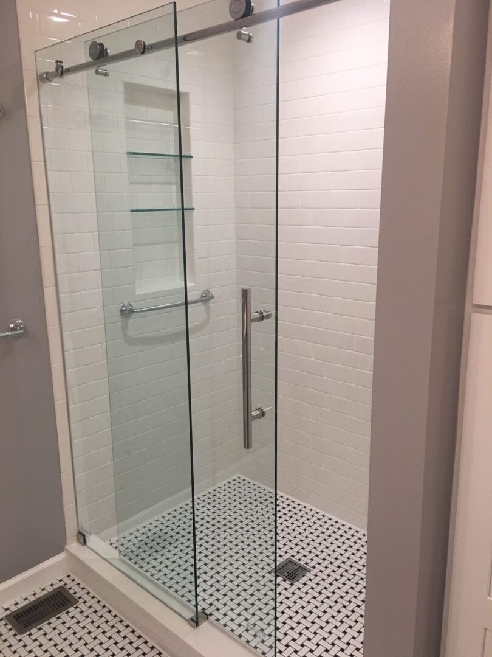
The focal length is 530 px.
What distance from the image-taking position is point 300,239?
2.60 m

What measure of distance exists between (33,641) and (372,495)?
1.51 metres

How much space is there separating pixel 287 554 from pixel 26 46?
2.30 metres

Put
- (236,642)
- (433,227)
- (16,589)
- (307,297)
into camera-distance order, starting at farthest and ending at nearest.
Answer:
(307,297), (16,589), (236,642), (433,227)

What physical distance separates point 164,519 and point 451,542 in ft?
4.04

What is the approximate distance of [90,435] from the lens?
2303mm

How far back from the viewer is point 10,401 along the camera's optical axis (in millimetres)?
2051

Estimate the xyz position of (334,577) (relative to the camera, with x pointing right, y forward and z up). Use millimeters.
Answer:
(371, 2240, -1043)

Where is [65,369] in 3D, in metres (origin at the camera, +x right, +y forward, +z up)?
(-0.75, 2.21, -0.17)

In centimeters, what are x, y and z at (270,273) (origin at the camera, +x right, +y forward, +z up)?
(8, 164, 17)

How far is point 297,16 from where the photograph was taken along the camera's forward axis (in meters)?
2.40

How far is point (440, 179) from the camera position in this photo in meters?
0.97

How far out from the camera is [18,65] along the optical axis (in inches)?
75.4

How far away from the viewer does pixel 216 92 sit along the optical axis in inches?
74.7

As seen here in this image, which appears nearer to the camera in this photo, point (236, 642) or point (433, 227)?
point (433, 227)

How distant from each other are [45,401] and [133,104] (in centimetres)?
119

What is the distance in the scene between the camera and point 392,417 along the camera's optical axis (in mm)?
1105

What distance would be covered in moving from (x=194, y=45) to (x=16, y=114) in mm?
696

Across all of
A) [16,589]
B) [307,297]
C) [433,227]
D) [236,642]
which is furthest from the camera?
[307,297]

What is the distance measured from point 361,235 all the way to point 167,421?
117cm

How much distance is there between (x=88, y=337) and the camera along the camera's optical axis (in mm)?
2230

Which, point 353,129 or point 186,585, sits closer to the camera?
point 186,585

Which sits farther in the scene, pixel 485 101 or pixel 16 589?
pixel 16 589
